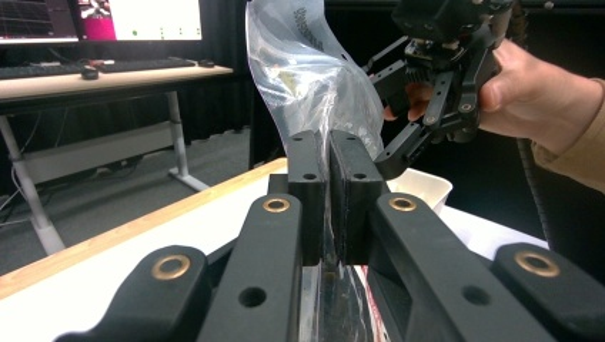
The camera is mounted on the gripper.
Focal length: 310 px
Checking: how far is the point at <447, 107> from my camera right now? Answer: It's 0.7 ft away.
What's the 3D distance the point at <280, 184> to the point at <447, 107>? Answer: roughly 0.5 ft
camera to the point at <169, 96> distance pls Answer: It's about 5.8 ft away.
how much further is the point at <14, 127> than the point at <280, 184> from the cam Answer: 4.6 ft, approximately.
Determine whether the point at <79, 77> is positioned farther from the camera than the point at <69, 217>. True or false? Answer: false
